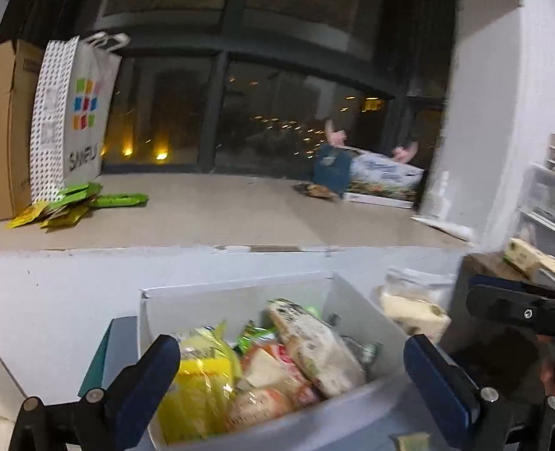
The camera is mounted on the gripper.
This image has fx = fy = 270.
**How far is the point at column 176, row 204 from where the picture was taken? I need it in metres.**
The camera is 0.558 metres from the point at column 176, row 204.

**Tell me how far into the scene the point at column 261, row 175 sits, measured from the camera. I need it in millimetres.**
The depth is 953 millimetres.

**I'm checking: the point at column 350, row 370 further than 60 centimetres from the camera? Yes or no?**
no

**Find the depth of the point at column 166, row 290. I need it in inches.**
The camera is 12.1 inches from the point at column 166, row 290.

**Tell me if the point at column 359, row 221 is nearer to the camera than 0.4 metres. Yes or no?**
no

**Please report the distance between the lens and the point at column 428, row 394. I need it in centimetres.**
About 7.2 centimetres from the camera.

